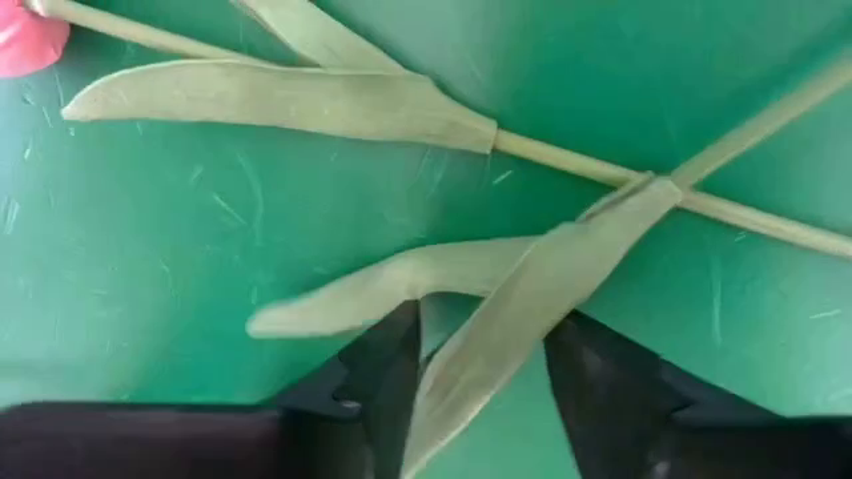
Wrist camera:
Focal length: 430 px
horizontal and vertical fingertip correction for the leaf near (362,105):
Left by 26 millimeters, then up by 51 millimeters
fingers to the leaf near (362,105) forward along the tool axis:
9 millimeters
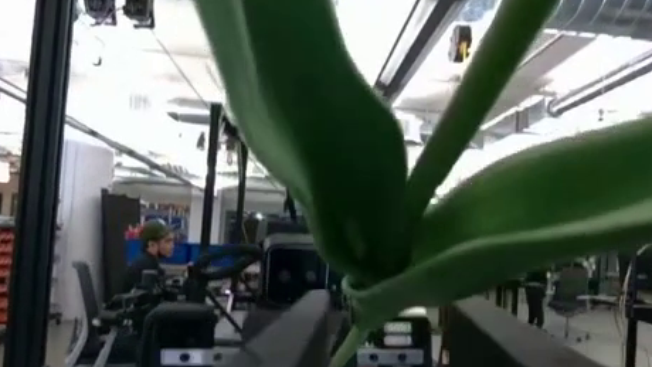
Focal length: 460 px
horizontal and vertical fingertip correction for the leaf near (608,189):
Right by 29 millimeters, then up by 39 millimeters
